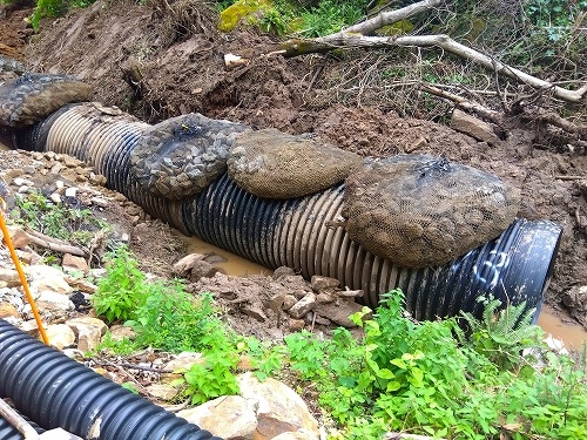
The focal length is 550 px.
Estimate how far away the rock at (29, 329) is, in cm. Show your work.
Endpoints: (18, 327), (37, 327)
True size: about 9.8 cm
Size in the image = 37 - 18 = 19 px
Distance = focal length * true size / size in the image = 550 * 9.8 / 19 = 283.7 cm
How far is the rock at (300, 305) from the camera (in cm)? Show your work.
Endpoints: (292, 317), (315, 295)
True size: about 23.7 cm
Size in the image = sqrt((315 - 292)^2 + (317 - 295)^2) = 32 px
Distance = focal length * true size / size in the image = 550 * 23.7 / 32 = 407.3 cm
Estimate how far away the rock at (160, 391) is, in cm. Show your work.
Endpoints: (145, 387), (177, 395)
True size: about 15.0 cm
Size in the image = sqrt((177 - 145)^2 + (395 - 387)^2) = 33 px
Distance = focal length * true size / size in the image = 550 * 15.0 / 33 = 250.0 cm
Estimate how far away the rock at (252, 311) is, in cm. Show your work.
Endpoints: (242, 306), (267, 318)
True size: about 20.4 cm
Size in the image = sqrt((267 - 242)^2 + (318 - 306)^2) = 28 px
Distance = focal length * true size / size in the image = 550 * 20.4 / 28 = 400.7 cm
